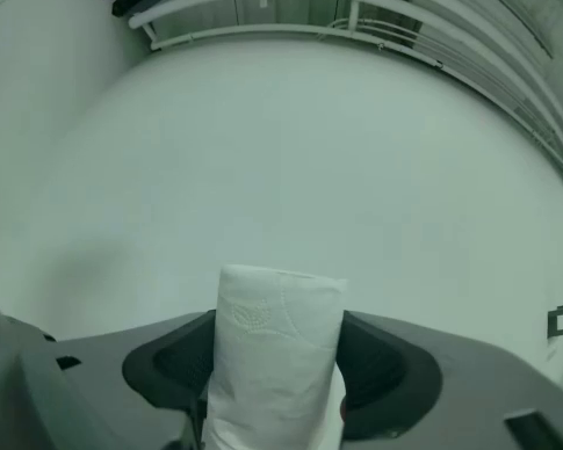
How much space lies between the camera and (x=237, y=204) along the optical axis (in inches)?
11.31

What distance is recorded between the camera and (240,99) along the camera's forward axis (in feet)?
1.407

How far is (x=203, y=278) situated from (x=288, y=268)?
12.5 centimetres

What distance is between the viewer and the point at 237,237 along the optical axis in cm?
26.5

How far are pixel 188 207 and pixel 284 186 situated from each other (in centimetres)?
17.5

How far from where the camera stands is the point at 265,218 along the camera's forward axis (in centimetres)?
27.8

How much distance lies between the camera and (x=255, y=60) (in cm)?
57.9

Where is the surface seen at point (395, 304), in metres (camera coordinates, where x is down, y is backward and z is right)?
(0.120, -0.227, 0.172)

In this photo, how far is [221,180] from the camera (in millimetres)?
308

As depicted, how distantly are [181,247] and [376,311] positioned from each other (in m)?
0.312

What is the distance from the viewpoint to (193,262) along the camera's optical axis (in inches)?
9.70

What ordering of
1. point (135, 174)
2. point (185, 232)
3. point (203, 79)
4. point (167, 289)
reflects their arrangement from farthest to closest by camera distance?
point (203, 79) > point (135, 174) > point (185, 232) > point (167, 289)

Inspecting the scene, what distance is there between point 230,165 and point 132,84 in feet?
3.144

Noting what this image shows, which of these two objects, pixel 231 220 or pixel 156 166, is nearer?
pixel 231 220

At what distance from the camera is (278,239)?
10.42 inches

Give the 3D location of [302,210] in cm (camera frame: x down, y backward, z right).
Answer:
(-2.4, -28.5, 3.4)

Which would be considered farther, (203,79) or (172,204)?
(203,79)

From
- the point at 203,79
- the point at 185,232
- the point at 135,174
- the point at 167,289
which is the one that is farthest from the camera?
the point at 203,79

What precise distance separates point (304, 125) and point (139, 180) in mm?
394

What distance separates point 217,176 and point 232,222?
0.103m

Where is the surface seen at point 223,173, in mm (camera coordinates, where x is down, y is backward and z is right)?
(-99, -314, -110)

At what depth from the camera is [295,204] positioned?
28.9 centimetres

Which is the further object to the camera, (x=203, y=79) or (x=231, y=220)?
(x=203, y=79)
